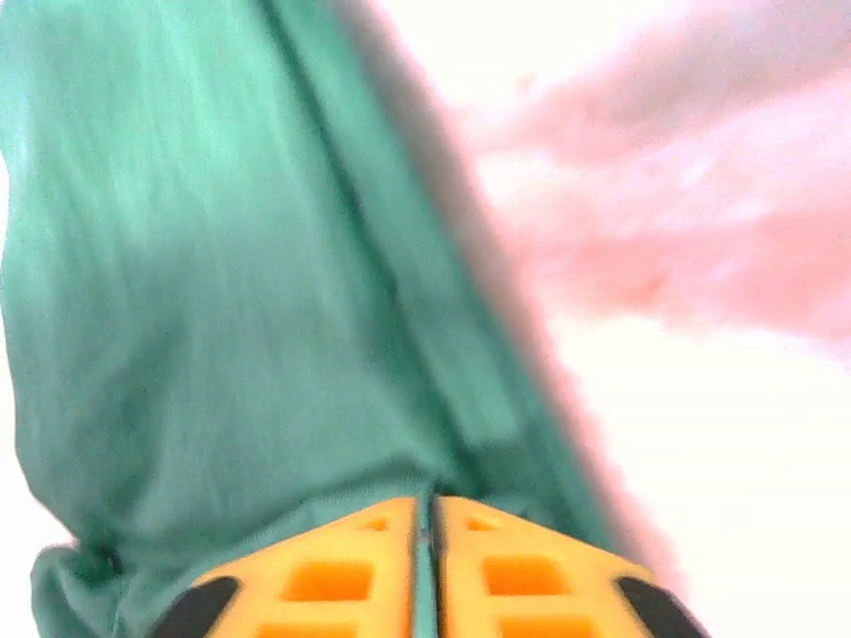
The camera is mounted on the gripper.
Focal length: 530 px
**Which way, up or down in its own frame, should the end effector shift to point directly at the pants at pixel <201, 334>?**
Move the gripper down.

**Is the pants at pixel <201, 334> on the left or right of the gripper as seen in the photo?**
I'm going with left.

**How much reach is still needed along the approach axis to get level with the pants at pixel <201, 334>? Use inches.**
Something like 4.9 inches.

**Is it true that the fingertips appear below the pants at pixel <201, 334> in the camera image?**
Yes.

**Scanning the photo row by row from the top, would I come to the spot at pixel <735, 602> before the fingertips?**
No.

